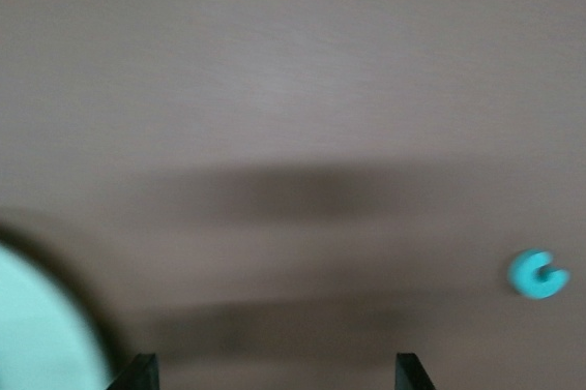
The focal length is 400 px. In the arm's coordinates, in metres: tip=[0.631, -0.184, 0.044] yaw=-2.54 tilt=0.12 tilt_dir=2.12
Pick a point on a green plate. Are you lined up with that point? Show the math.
Green plate: pixel (21, 320)
Where the gripper would land: (285, 304)
Error right in the image ~ -0.136 m
Error up in the image ~ -0.001 m
Image right, in the arm's axes = (cos(yaw), sin(yaw)) = (cos(-2.54), sin(-2.54)) = (-0.824, -0.566)
Image up, in the arm's axes = (-sin(yaw), cos(yaw)) = (0.566, -0.824)
Move = error right * image right + error up * image up = -0.136 * (-0.824, -0.566) + (-0.001) * (0.566, -0.824) = (0.111, 0.078) m
New position = tip + move = (0.631, -0.184) + (0.111, 0.078) = (0.742, -0.106) m
Distance to move = sqrt(0.111**2 + 0.078**2) = 0.136 m
Lined up (within 0.02 m)? 0.136 >= 0.02, so no
